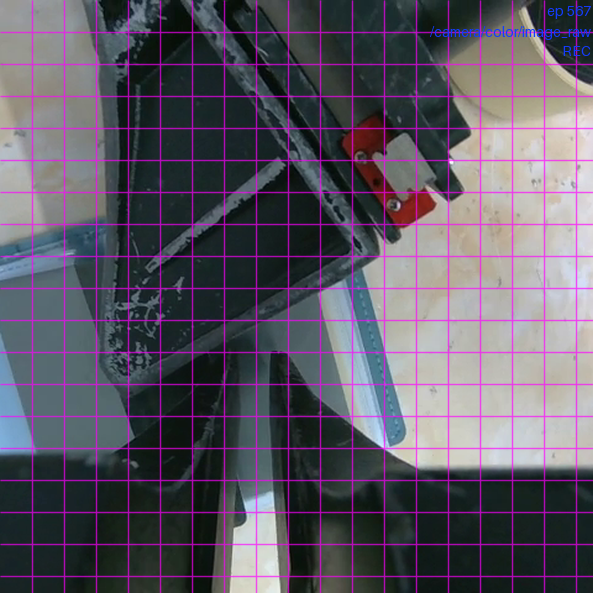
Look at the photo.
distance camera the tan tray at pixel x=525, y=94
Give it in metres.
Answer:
Maybe 0.174 m.
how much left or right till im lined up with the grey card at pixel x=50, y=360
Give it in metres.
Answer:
That's 0.056 m left.
